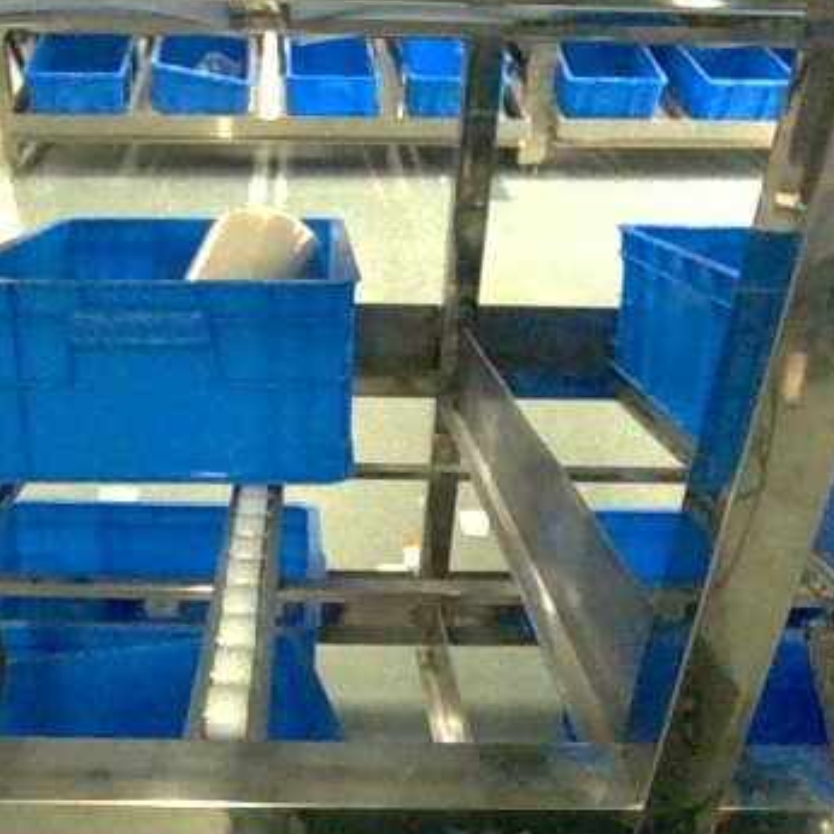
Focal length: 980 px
> How far sideways must you move the gripper to be aligned with the steel rack at <789, 300>, in inches? Don't use digits.
Six inches to the right.
> how much further forward from fingertips to the steel rack at <789, 300>
(in inches) Don't use digits.
Nine inches.
